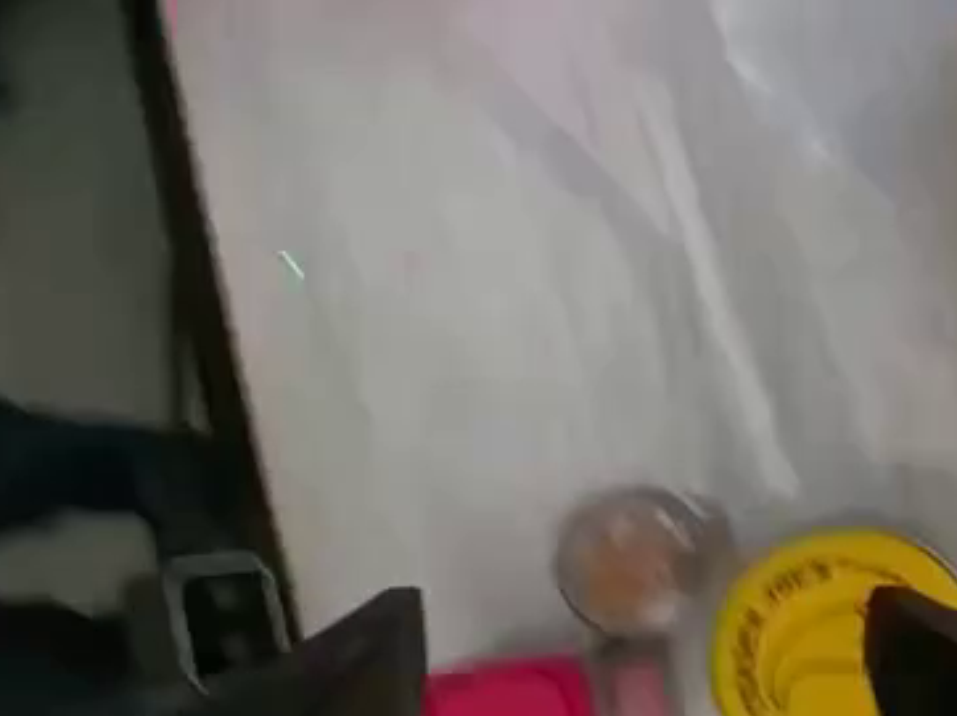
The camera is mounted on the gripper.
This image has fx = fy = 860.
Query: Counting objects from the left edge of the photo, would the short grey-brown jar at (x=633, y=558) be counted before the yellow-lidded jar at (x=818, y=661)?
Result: Yes
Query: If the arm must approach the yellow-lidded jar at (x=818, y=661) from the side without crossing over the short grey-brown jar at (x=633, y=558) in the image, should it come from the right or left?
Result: Right
